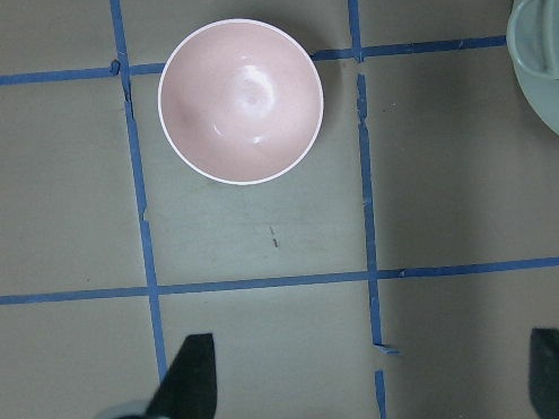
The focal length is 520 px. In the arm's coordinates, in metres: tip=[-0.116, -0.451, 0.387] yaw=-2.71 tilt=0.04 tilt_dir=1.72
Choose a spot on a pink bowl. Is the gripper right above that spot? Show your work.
Pink bowl: at (241, 92)
Spot straight below the gripper: (344, 160)
Offset right in the image ~ -0.105 m
Offset up in the image ~ 0.071 m
Image right, in the arm's axes = (cos(yaw), sin(yaw)) = (cos(-2.71), sin(-2.71)) = (-0.908, -0.418)
Image up, in the arm's axes = (-sin(yaw), cos(yaw)) = (0.418, -0.908)
Move = offset right * image right + offset up * image up = -0.105 * (-0.908, -0.418) + 0.071 * (0.418, -0.908) = (0.125, -0.021) m
Goal = tip + move = (-0.116, -0.451) + (0.125, -0.021) = (0.009, -0.472) m
Length of the move = sqrt(0.125**2 + (-0.021)**2) = 0.127 m
Lined up (within 0.02 m)? 0.127 >= 0.02, so no
